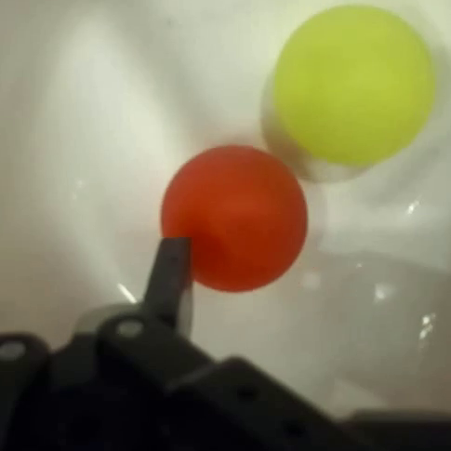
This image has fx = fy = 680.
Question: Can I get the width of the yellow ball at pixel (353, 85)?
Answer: About 4.1 cm

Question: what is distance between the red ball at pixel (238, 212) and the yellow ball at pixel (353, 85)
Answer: About 4.3 cm

